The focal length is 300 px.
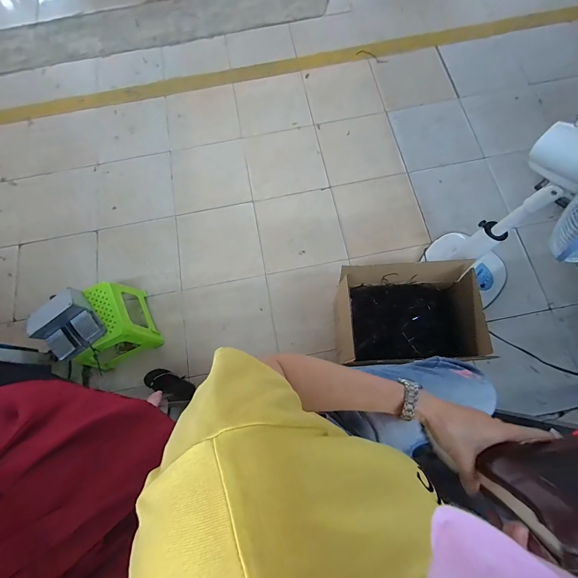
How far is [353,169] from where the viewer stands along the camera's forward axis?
158.1cm

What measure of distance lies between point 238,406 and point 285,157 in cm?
161.4

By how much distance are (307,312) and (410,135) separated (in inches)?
42.74

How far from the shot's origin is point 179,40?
1.791 meters

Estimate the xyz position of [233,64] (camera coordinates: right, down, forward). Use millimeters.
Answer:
(-318, -1282, 1735)

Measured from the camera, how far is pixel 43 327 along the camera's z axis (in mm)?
1036

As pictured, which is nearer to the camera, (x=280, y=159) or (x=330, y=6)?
(x=280, y=159)

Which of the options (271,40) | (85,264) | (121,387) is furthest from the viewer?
(271,40)

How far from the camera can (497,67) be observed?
1.598 metres

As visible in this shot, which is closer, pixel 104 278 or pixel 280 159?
pixel 104 278

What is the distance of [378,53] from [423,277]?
1.415 meters

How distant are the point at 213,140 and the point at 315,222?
73.7 centimetres

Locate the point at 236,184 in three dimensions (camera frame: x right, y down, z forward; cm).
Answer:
(-27.3, -54.0, 157.8)

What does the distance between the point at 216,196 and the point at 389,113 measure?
1032 mm

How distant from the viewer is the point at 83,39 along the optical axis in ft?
6.026

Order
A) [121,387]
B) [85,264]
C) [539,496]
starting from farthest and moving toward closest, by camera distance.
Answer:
[85,264]
[121,387]
[539,496]

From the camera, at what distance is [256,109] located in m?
1.677

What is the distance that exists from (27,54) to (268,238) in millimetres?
1960

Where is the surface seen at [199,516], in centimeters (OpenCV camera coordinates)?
(-3.9, 9.8, 13.1)

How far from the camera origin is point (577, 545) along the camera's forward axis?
11.06 inches

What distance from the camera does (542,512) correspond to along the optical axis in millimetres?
301

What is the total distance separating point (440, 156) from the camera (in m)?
1.550

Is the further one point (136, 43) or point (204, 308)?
point (136, 43)
